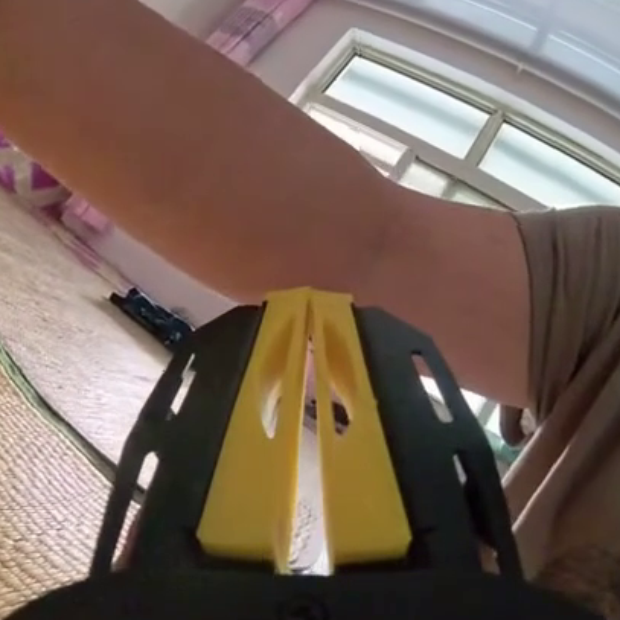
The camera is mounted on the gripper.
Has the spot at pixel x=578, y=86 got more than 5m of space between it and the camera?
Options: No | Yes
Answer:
No
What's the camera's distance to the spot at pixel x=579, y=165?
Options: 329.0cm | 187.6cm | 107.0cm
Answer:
329.0cm
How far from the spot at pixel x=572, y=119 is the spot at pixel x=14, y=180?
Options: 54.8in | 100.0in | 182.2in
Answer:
182.2in
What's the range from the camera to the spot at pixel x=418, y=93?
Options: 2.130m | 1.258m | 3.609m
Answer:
3.609m
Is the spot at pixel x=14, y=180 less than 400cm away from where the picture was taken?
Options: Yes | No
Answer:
Yes
